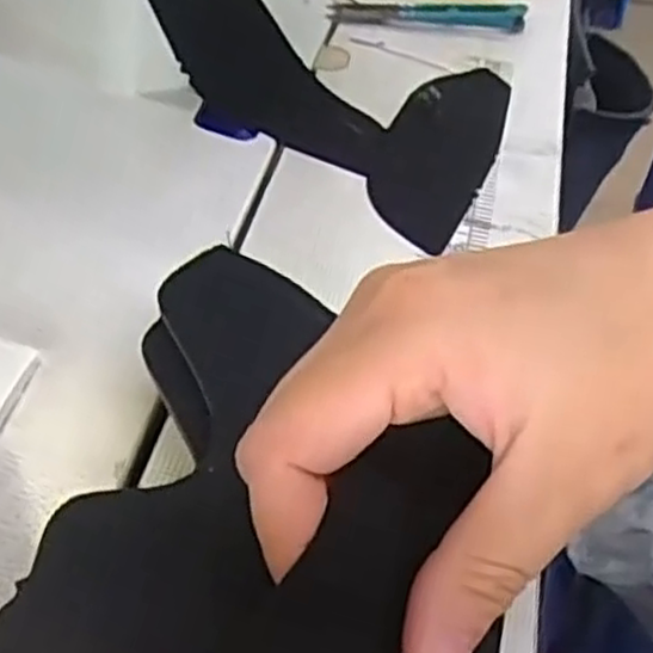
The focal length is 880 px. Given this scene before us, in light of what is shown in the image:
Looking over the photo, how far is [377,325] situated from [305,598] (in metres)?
0.063

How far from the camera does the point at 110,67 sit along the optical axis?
14.79 inches

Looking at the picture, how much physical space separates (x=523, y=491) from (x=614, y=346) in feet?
0.108

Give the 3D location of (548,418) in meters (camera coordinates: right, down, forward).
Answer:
(0.043, 0.018, 0.170)

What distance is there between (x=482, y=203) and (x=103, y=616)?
240 millimetres

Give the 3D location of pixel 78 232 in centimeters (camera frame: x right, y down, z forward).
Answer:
(-9.1, -3.4, 32.4)

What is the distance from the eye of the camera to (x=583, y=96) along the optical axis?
0.495 metres

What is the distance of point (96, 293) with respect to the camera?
11.87 inches

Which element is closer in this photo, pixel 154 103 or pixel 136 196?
pixel 136 196

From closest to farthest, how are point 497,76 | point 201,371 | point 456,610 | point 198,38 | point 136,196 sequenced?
point 456,610 < point 201,371 < point 136,196 < point 198,38 < point 497,76

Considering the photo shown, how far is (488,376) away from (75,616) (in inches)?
4.04

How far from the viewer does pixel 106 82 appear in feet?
1.245

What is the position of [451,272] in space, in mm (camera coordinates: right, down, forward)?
(24, -10, 173)

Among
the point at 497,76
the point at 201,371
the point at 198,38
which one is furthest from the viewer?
the point at 497,76

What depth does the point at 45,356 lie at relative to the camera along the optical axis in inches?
10.77

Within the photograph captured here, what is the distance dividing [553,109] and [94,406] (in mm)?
259

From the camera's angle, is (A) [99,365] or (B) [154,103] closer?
(A) [99,365]

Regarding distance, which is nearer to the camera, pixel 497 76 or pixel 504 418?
pixel 504 418

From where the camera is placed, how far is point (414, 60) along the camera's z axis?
0.447 metres

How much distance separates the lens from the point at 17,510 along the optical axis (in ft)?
0.771

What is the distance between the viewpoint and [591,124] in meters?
0.517

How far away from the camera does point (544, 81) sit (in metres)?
0.430
